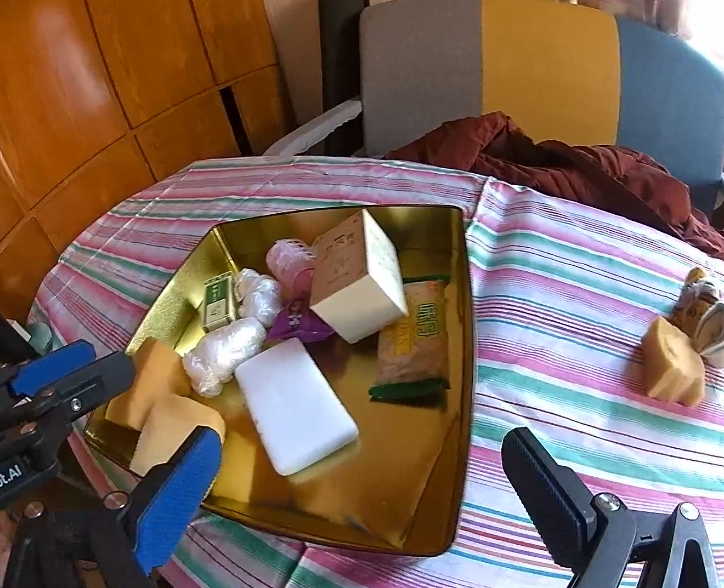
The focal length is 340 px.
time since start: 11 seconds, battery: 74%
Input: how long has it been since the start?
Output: 11 seconds
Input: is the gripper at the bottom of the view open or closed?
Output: it's open
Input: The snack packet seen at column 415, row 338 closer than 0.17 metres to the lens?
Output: nope
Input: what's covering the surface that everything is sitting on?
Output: a striped tablecloth
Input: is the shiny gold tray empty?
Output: no, there are several items in it.
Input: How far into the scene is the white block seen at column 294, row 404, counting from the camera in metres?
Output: 0.209
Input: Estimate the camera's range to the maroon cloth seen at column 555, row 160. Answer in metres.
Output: 0.472
